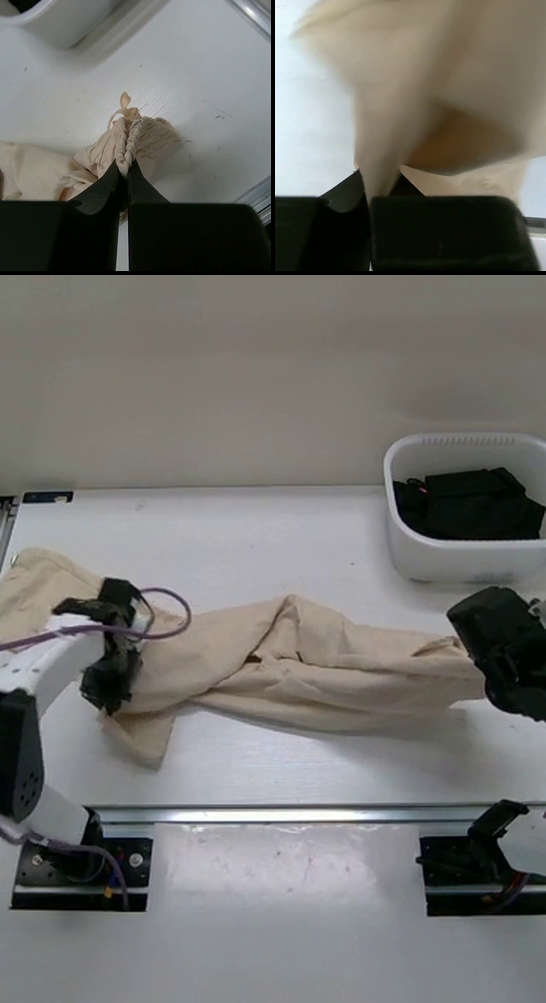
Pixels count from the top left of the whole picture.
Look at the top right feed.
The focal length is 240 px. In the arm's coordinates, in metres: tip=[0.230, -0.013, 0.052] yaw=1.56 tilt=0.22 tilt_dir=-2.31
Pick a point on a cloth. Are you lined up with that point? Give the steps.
Cloth: pixel (444, 92)
Spot straight below the gripper: (391, 121)
Offset right in the picture ≈ 0.034 m
Offset up in the picture ≈ 0.027 m
Picture right, in the arm's axes = (cos(yaw), sin(yaw)) = (cos(1.56), sin(1.56)) = (0.011, 1.000)
Picture up, in the arm's axes = (-sin(yaw), cos(yaw)) = (-1.000, 0.011)
Move = offset right * picture right + offset up * picture up = 0.034 * (0.011, 1.000) + 0.027 * (-1.000, 0.011) = (-0.027, 0.034) m
New position = tip + move = (0.230, -0.013) + (-0.027, 0.034) = (0.203, 0.021) m
Distance to move = sqrt((-0.027)^2 + 0.034^2) = 0.043 m
Lined up (within 0.02 m)? 0.043 >= 0.02, so no
